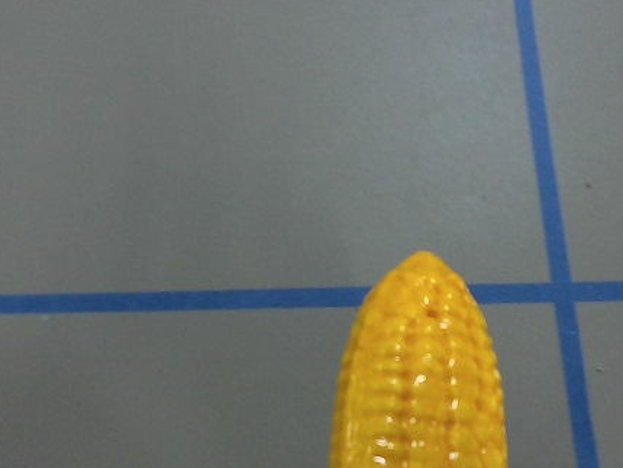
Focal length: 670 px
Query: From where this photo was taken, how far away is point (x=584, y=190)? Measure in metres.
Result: around 0.34 metres
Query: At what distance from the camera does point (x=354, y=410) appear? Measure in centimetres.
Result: around 16 centimetres
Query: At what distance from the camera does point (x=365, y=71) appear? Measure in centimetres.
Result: around 38 centimetres
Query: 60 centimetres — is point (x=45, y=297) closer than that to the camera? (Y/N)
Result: Y
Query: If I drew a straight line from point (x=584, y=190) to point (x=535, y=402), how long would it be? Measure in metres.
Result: around 0.11 metres
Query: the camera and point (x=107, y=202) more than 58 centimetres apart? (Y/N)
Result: N
